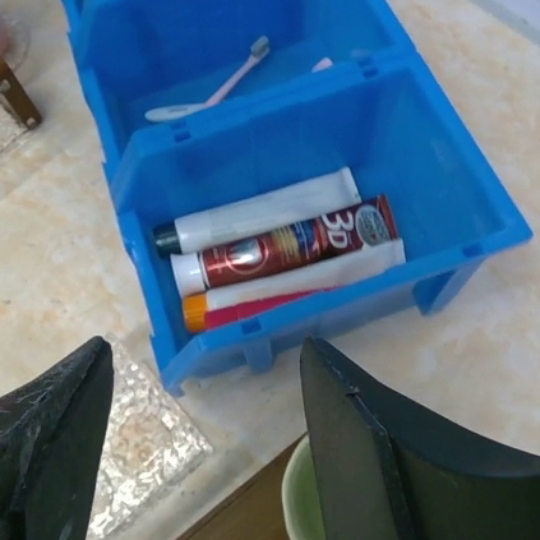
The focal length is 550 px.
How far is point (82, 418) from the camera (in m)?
0.113
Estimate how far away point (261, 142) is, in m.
0.393
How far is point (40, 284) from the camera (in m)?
0.467
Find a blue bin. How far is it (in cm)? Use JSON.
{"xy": [368, 120], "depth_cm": 41.2}
